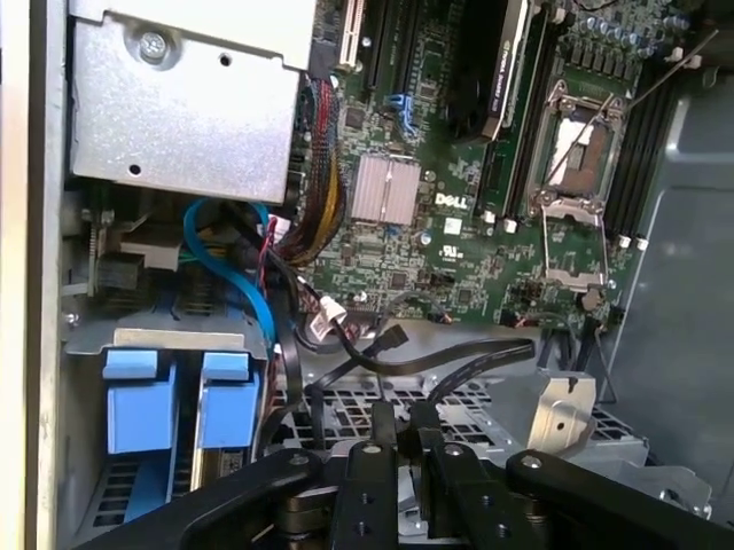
From this vantage point, how far off is the perforated cage @ (x=482, y=407)? Round it. Write numbers in words. Answer: thirty-five centimetres
From this vantage point, how far off is the surface at (x=716, y=447)? Round it. Write numbers in words. Answer: thirty-three centimetres
From this vantage point, how far off is the connector @ (x=390, y=336)? Round it. Write numbers in words. Answer: thirty-one centimetres
From this vantage point, how far off is the surface at (x=551, y=134)? Round it. Write numbers in words. Answer: thirty-four centimetres
